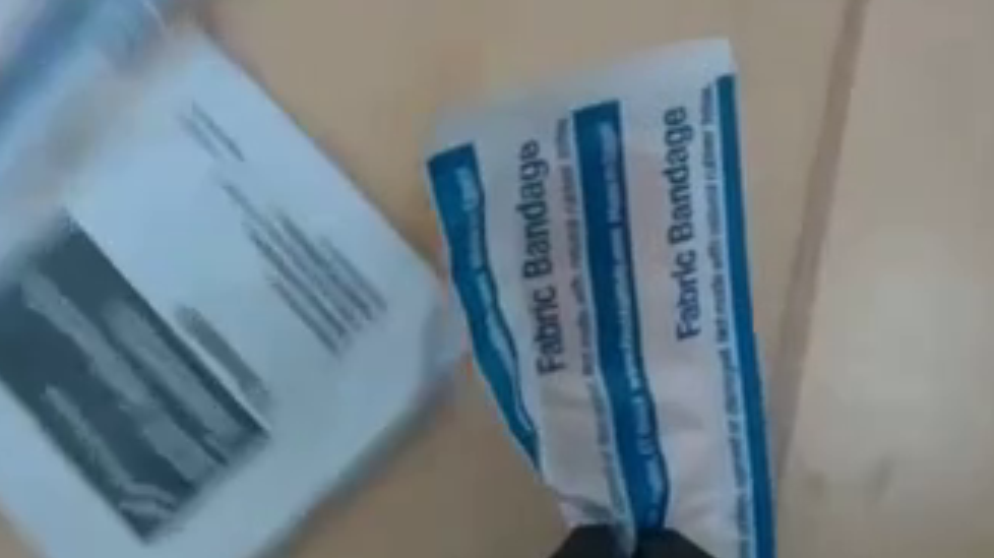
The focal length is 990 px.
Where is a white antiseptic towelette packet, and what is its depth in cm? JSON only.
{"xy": [172, 373], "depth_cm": 11.7}
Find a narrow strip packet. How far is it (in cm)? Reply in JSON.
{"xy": [626, 300], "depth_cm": 10.0}
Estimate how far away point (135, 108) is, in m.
0.118
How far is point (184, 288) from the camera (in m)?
0.117
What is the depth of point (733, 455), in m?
0.106
